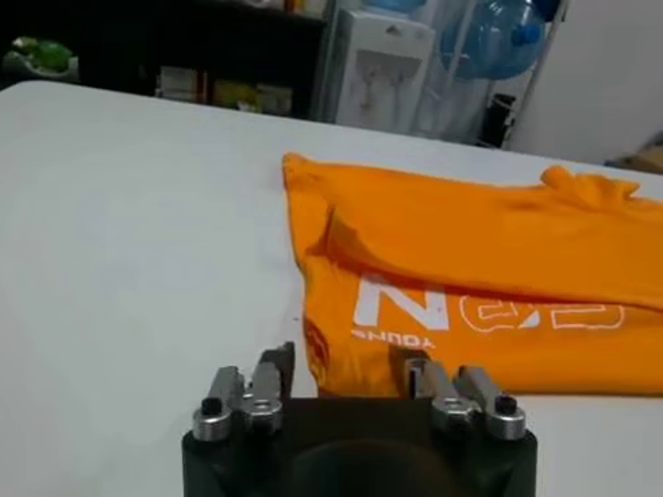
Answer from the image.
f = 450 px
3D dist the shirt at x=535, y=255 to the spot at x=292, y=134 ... 308 mm
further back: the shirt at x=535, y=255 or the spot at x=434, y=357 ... The shirt at x=535, y=255
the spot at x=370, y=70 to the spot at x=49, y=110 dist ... 1270 mm
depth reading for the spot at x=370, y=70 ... 1554 mm
